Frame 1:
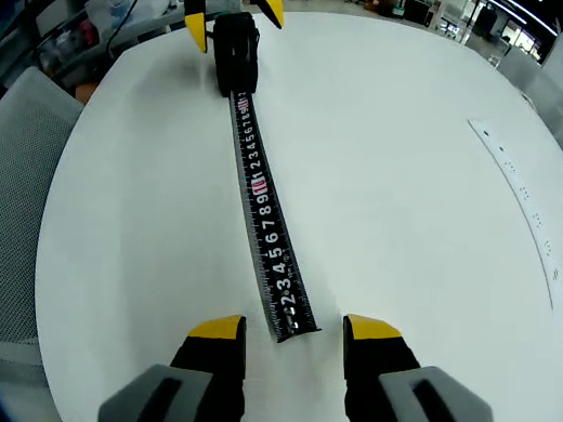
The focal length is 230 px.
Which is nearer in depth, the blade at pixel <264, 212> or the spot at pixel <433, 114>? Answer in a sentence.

The blade at pixel <264, 212> is nearer.

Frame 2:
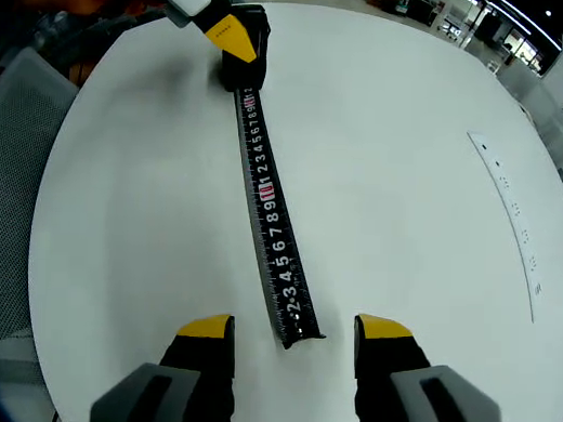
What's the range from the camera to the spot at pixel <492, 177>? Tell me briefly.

Roughly 21.4 centimetres from the viewpoint.

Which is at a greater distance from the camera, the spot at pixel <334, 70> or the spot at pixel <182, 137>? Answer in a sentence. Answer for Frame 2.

The spot at pixel <334, 70> is deeper.

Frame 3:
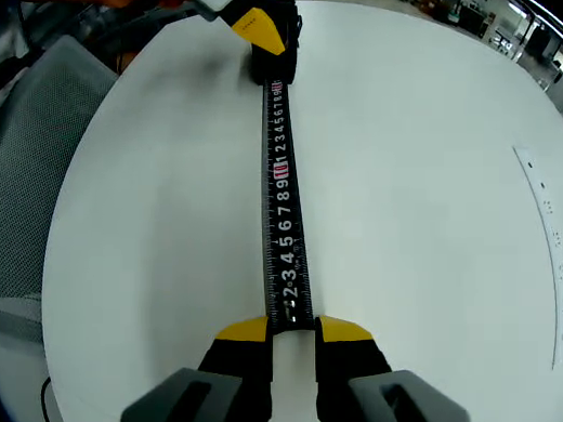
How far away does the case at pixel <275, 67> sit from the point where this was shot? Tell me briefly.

Depth: 18.7 centimetres.

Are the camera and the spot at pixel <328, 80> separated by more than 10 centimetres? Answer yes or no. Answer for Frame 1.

yes

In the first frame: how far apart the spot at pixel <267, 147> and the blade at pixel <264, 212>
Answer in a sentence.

They're about 6.7 centimetres apart.

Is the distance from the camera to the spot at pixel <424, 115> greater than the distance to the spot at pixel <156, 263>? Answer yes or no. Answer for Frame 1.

yes

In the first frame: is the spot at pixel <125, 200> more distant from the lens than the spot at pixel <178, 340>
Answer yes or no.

yes

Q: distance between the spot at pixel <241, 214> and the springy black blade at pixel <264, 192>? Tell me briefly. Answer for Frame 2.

roughly 2.3 centimetres

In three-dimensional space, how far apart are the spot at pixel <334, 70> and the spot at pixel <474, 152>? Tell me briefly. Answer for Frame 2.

Somewhere around 22.6 centimetres.

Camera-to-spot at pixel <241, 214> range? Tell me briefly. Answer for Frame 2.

About 16.4 centimetres from the camera.

